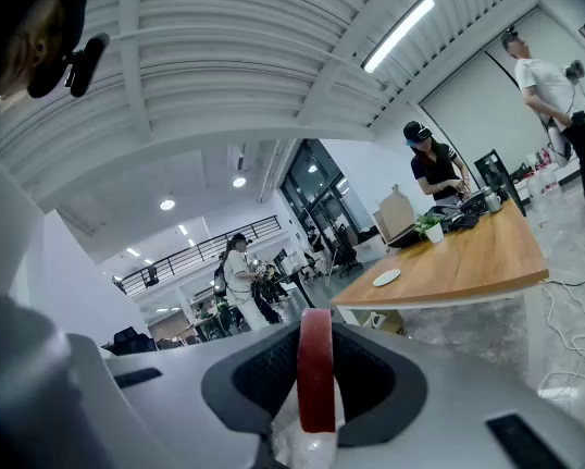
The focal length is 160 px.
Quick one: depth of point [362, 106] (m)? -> 2.40 meters
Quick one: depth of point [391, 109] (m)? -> 2.54 meters
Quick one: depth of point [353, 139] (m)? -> 2.94 meters
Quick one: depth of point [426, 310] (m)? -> 1.24 meters
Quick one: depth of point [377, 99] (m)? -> 2.33 meters
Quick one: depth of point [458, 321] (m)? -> 0.84 meters
